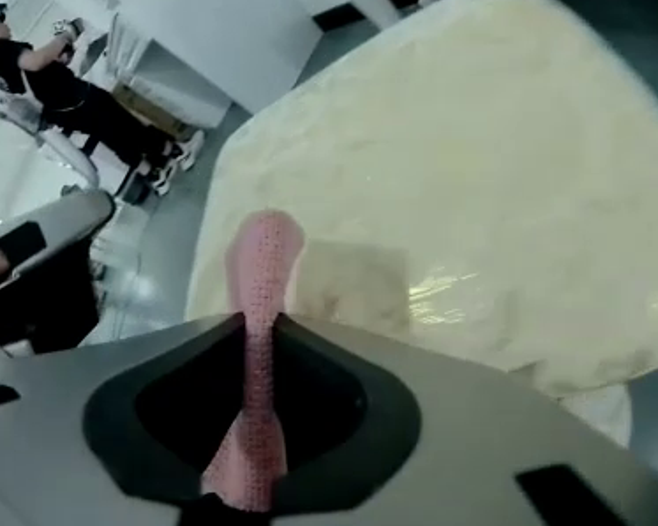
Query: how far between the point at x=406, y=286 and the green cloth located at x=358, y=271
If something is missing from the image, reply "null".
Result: null
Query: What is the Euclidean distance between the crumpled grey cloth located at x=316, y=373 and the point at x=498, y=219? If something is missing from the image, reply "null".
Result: null
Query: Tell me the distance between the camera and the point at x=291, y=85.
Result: 985 mm
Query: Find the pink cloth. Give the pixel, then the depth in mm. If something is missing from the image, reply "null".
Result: x=258, y=325, 104 mm
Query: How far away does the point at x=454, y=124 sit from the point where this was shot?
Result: 118 mm
